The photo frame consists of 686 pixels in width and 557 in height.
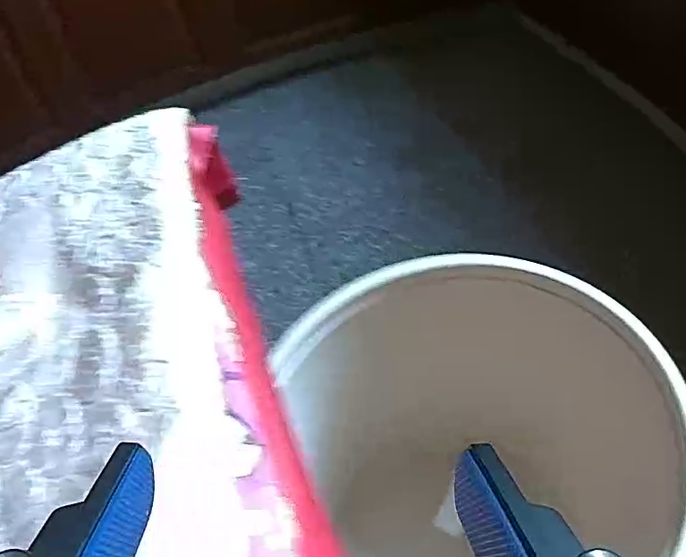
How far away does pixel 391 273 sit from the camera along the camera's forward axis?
1.185ft

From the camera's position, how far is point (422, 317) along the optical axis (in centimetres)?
38.6

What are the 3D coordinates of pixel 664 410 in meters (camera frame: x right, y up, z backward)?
(0.200, -0.077, -0.293)

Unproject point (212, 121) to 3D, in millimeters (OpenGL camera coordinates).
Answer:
(-331, 411, -1363)

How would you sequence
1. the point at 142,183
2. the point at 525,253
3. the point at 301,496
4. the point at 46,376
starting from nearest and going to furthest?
the point at 301,496 < the point at 46,376 < the point at 142,183 < the point at 525,253

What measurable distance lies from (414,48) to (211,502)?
4.893 ft

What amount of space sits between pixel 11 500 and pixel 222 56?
4.241ft

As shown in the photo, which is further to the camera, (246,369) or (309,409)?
(309,409)

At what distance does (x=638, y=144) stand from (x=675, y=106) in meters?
0.129

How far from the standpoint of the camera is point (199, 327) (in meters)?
0.244

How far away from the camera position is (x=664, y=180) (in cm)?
101.6

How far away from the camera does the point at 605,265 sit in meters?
0.913

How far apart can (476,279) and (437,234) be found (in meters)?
0.656

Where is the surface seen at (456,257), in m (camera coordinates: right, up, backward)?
(0.076, 0.015, -0.364)

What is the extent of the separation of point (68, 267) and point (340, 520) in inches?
12.69

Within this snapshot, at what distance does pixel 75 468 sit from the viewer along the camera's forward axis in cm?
20.1

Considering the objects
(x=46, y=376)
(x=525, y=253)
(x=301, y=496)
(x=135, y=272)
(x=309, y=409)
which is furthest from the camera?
(x=525, y=253)

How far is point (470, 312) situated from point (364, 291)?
3.27 inches

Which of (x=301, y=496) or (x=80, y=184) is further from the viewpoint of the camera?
(x=80, y=184)

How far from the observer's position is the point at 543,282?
351 millimetres

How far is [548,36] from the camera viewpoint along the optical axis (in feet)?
4.391

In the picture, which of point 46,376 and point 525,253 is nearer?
point 46,376

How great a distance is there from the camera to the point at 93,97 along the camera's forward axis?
4.022 ft
